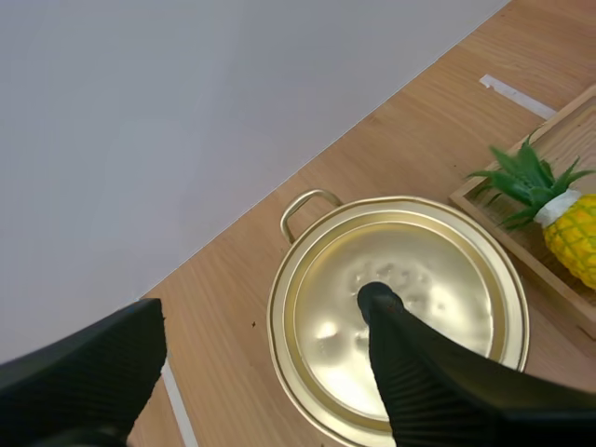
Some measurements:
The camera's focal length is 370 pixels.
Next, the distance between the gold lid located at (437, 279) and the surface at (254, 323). 19.0 cm
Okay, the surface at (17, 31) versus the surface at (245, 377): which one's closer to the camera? The surface at (17, 31)
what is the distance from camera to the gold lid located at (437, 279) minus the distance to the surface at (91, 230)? -8.3 cm
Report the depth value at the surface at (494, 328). 21.9 cm
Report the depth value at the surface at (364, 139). 40.2 cm
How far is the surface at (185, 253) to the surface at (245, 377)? 15.4 cm
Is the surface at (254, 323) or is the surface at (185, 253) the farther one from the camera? The surface at (185, 253)
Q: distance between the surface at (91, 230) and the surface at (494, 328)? 32.6 cm
